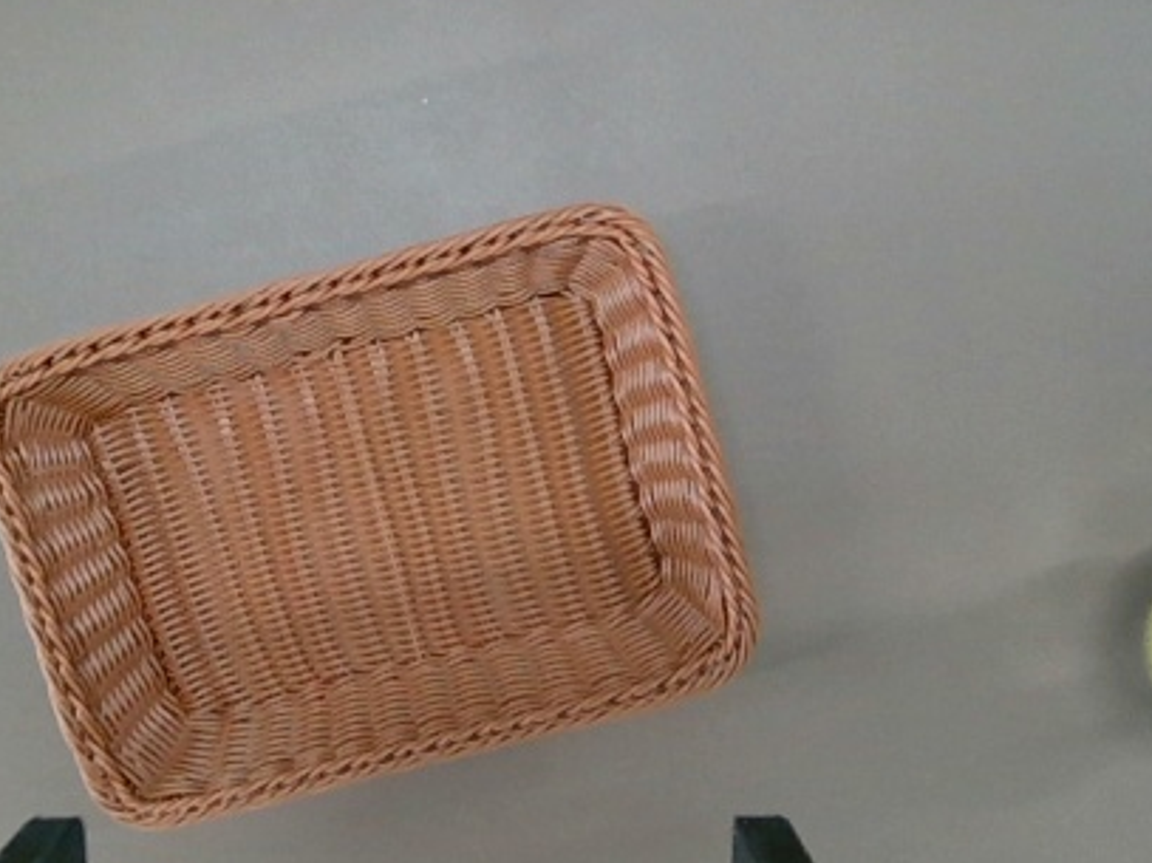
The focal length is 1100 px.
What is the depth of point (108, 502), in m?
0.578
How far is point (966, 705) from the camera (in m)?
0.597
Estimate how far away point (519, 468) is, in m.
0.579
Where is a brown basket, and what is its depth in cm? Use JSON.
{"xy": [394, 513], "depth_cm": 58.1}
